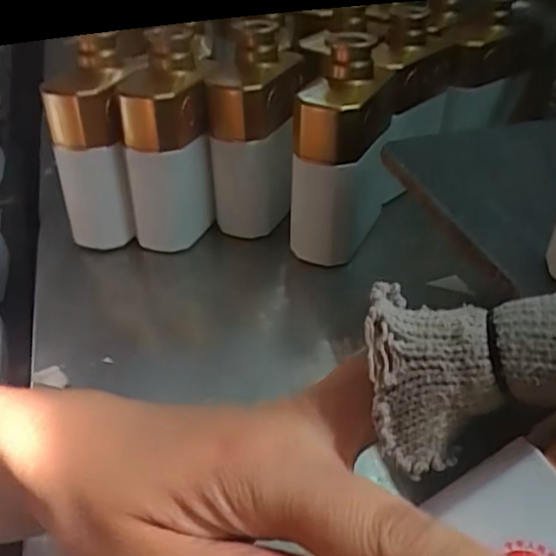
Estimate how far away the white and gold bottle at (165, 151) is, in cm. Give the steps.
Endpoints: (153, 28), (180, 251)
Actual span ≈ 17.1 cm
Span in pixels = √((180 − 153)² + (251 − 28)²) = 225 px
Focal length ≈ 590 px
Distance = focal length × actual span ÷ span in pixels = 590 × 17.1 ÷ 225 = 44.8 cm
